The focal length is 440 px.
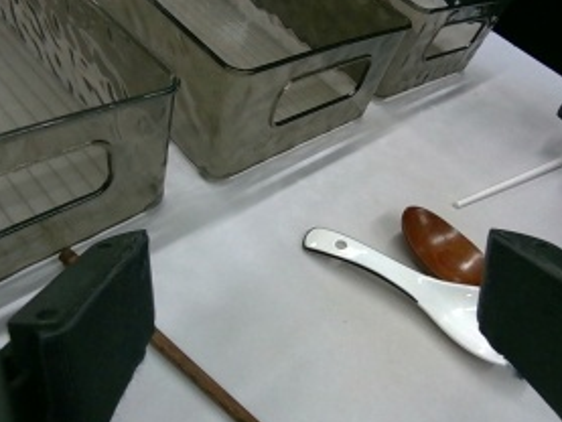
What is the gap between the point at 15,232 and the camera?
173 mm

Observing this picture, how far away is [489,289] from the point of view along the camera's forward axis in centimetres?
9.2

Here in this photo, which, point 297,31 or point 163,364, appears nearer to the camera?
point 163,364

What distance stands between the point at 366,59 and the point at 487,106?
0.19 m

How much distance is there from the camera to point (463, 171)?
1.091ft

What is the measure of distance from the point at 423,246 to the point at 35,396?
21.7 cm

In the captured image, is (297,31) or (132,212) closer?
(132,212)

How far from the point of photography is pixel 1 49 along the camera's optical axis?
27.8 cm

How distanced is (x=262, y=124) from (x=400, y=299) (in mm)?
123

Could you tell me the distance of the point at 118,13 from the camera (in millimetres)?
249

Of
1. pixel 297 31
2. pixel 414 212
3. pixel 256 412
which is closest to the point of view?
pixel 256 412

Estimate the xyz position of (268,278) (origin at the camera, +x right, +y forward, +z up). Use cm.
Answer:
(-0.6, 22.6, -3.5)

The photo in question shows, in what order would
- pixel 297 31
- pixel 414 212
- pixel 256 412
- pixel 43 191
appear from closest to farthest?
pixel 256 412, pixel 43 191, pixel 414 212, pixel 297 31

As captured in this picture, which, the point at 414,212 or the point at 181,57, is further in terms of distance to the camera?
the point at 414,212

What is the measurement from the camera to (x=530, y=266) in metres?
0.08

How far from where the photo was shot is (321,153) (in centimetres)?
30.1

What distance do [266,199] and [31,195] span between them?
12.3 centimetres

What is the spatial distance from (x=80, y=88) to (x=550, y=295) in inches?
10.17

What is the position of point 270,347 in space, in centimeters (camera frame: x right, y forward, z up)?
(-0.5, 20.2, -6.3)

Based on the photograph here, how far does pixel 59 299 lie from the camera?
69mm

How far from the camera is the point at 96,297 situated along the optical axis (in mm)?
71

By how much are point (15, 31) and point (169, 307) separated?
0.736 feet

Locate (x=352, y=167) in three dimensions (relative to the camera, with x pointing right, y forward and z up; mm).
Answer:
(48, 301, 30)
